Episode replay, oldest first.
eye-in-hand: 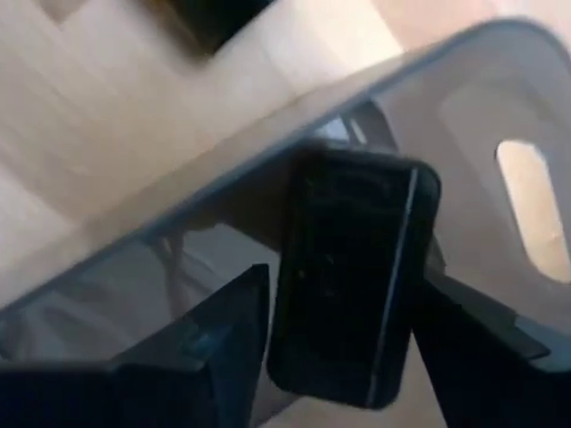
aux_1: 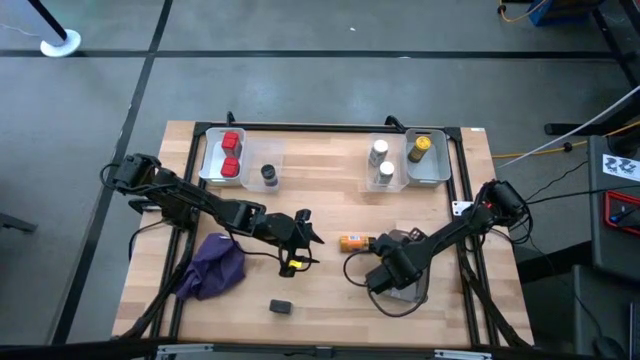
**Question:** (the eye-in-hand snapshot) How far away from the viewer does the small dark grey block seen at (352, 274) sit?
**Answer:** approximately 8.6 centimeters

